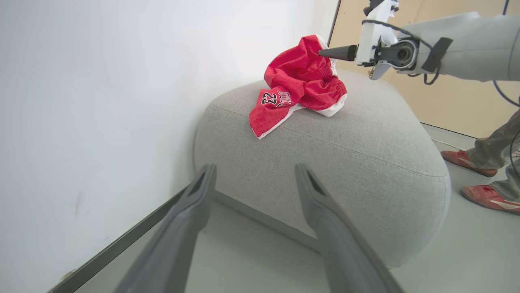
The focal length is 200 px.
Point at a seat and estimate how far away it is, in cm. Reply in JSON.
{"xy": [357, 134], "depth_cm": 38.1}
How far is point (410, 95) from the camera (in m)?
1.577
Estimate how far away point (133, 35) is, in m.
0.331
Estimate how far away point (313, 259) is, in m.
0.523
